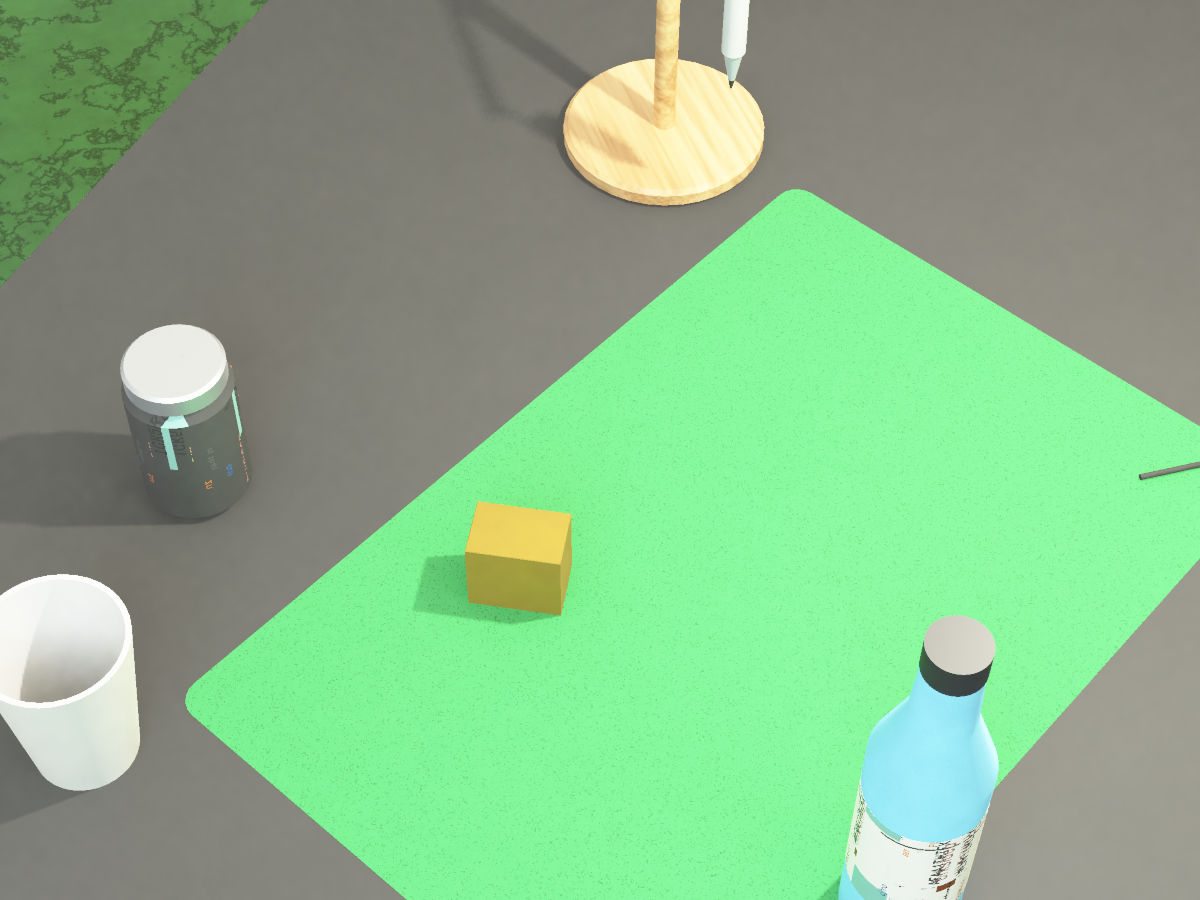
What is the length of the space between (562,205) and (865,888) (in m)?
0.537

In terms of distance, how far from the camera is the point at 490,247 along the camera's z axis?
4.494 ft

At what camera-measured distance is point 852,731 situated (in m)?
1.147

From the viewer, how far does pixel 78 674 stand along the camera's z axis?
3.728ft

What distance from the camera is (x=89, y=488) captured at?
124.7 cm

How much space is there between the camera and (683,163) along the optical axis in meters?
1.399

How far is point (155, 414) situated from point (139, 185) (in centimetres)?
29.4

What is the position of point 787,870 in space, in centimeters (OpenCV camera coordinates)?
(9.5, 21.3, 109.5)

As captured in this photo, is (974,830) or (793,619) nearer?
(974,830)

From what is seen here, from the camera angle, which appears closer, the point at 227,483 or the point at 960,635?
the point at 960,635

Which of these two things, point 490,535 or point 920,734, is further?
point 490,535

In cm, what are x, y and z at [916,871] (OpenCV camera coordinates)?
(14.6, 19.5, 99.8)

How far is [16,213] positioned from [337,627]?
1494mm

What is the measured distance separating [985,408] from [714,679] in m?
0.255

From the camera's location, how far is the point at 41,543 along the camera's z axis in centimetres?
122.2

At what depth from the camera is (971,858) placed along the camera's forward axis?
1.015 meters

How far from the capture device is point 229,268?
4.453 ft
